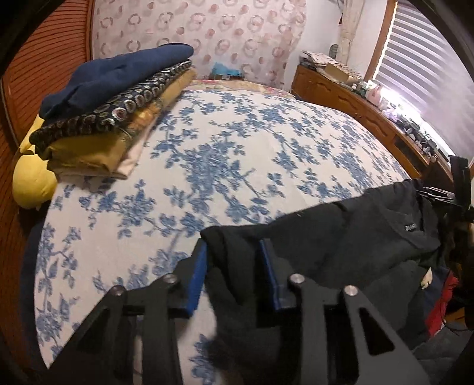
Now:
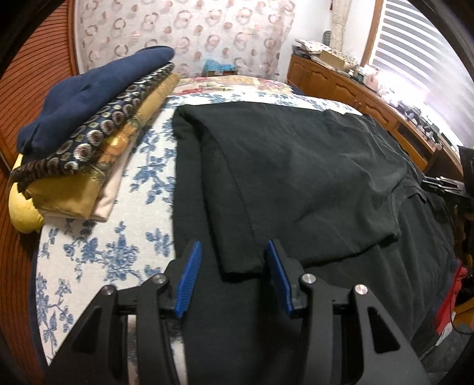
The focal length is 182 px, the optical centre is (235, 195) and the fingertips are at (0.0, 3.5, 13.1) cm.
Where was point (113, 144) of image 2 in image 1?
[141, 116]
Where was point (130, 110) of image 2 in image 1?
[156, 92]
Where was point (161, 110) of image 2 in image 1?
[177, 100]
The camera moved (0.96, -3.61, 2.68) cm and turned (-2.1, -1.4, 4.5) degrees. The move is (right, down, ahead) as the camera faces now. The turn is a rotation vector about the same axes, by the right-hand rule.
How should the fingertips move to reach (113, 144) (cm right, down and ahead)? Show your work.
Match in image 1: (141, 116)
Lens distortion: too large to triangulate
Estimated depth ≈ 13.9 cm
Right of the camera ≈ -11.5 cm
Down from the camera ≈ -4.8 cm
From the fingertips = (right, down, depth) - fingertips = (-11.5, -4.8, 13.9) - (0.0, 3.5, 13.1) = (-11.5, -8.3, 0.8) cm
Between the fingers? no
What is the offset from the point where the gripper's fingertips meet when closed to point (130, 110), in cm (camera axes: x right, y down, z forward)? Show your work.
Match in image 1: (156, 92)
Lens distortion: too large to triangulate
Estimated depth ≈ 15.6 cm
Right of the camera ≈ -11.2 cm
Down from the camera ≈ -9.1 cm
From the fingertips = (right, down, depth) - fingertips = (-11.2, -9.1, 15.6) - (0.0, 3.5, 13.1) = (-11.2, -12.6, 2.5) cm
Between the fingers? no
